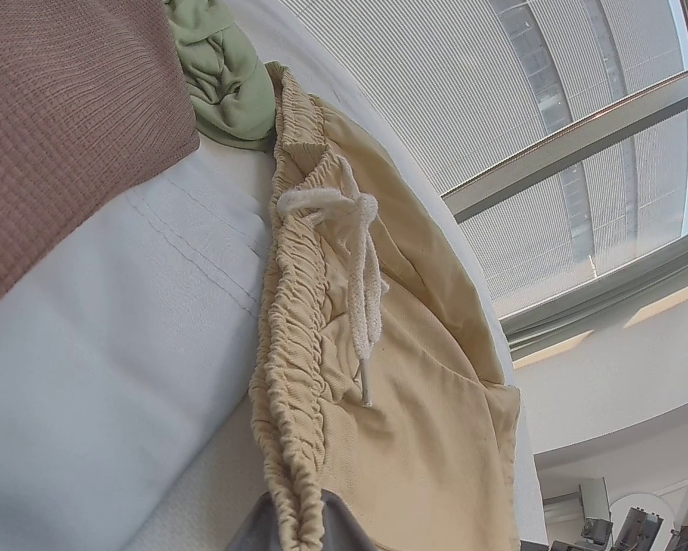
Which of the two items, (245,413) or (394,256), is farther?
(394,256)

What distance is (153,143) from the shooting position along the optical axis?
91 mm

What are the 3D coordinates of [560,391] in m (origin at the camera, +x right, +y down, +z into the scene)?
(1.397, 0.661, 1.691)

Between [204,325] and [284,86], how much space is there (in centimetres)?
18.7

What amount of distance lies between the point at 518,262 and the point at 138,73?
1.976m

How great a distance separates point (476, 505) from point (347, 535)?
0.701 ft

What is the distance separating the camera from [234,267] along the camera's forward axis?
0.369 feet

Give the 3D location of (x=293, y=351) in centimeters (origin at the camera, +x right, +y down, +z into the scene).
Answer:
(-1.6, 2.4, 9.7)

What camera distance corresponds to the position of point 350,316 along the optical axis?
0.442ft

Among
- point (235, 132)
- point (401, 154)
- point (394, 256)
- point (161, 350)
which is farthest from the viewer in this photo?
point (401, 154)

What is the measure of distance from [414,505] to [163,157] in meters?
0.201

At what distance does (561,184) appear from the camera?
1362 millimetres

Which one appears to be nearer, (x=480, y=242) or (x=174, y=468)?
(x=174, y=468)

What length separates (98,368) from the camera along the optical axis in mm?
55

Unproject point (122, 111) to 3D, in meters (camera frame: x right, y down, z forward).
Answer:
(-0.065, -0.054, 0.077)

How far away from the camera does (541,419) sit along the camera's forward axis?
5.487 feet

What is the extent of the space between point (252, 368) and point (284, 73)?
0.711 feet

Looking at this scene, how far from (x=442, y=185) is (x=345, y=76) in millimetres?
834

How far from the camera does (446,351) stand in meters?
0.243

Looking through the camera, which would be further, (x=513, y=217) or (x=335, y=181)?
(x=513, y=217)

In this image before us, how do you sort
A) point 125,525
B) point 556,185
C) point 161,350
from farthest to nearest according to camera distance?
point 556,185
point 161,350
point 125,525

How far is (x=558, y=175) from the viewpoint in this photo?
132.6 centimetres

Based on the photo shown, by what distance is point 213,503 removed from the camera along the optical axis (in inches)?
2.69
